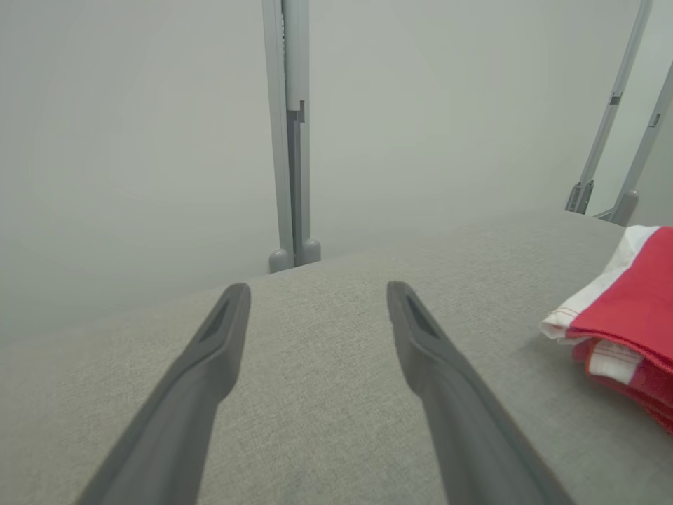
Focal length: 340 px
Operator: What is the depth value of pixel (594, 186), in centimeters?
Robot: approximately 114.6 cm
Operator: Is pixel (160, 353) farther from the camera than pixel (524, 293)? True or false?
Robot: false
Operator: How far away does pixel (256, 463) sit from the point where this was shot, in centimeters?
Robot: approximately 17.7 cm
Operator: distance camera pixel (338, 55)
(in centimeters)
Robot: approximately 59.0 cm
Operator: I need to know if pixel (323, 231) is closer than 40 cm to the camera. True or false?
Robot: false
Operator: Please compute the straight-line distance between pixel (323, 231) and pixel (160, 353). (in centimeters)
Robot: approximately 50.5 cm
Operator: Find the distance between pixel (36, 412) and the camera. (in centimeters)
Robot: approximately 20.5 cm
